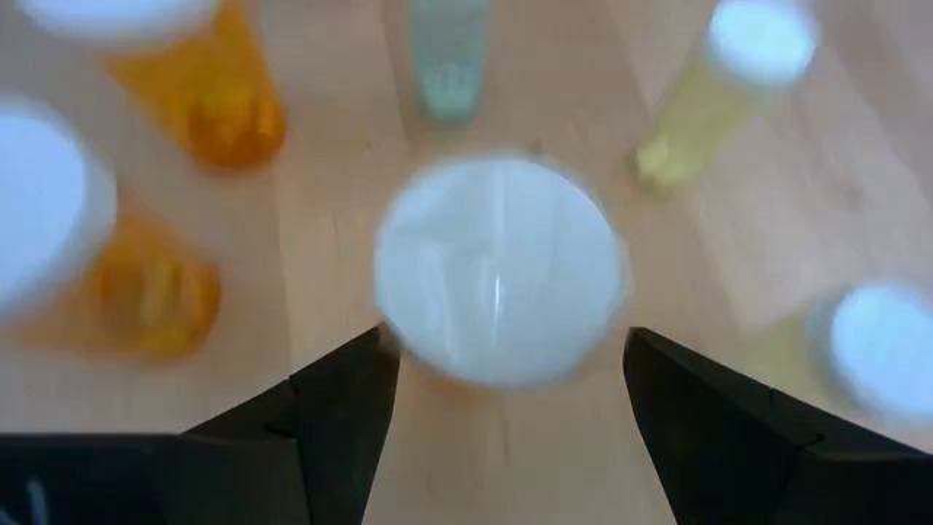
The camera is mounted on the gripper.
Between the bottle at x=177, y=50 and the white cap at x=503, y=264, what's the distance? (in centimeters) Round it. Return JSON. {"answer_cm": 10}
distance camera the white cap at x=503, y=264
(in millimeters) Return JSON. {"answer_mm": 90}
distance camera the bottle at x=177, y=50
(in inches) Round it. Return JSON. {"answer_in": 4}
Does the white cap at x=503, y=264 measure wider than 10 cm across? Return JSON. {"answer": false}
